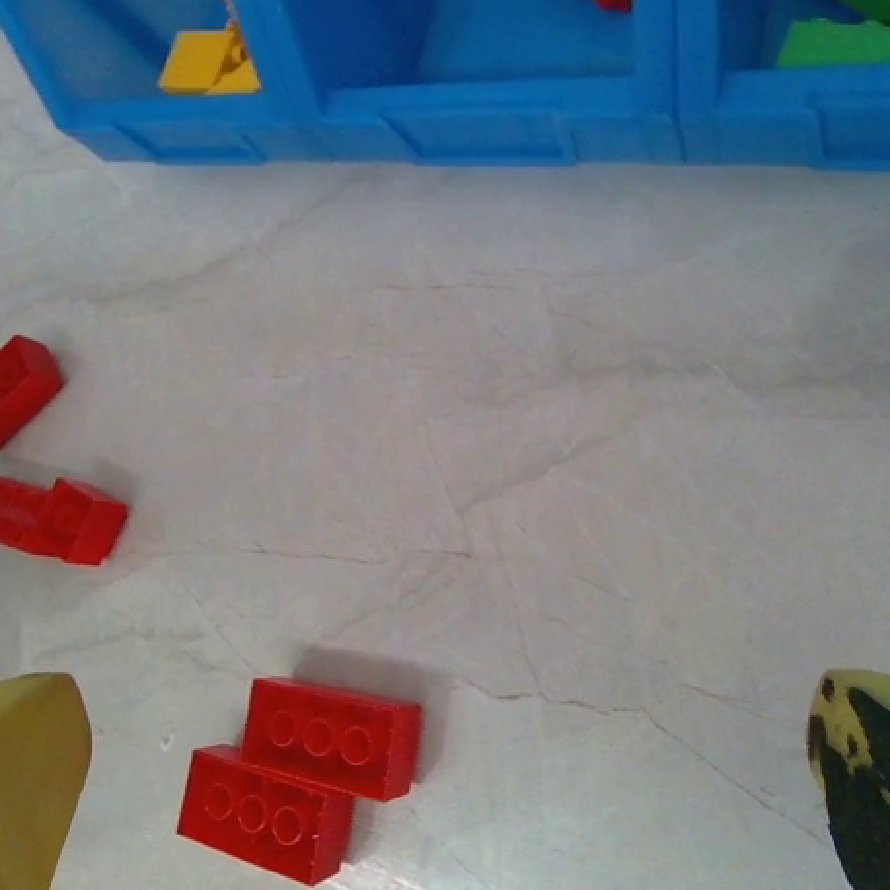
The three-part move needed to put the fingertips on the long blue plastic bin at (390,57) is 2.3 cm left, 7.0 cm up and 31.1 cm forward.
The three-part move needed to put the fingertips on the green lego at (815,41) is 12.4 cm right, 7.6 cm up and 21.6 cm forward.
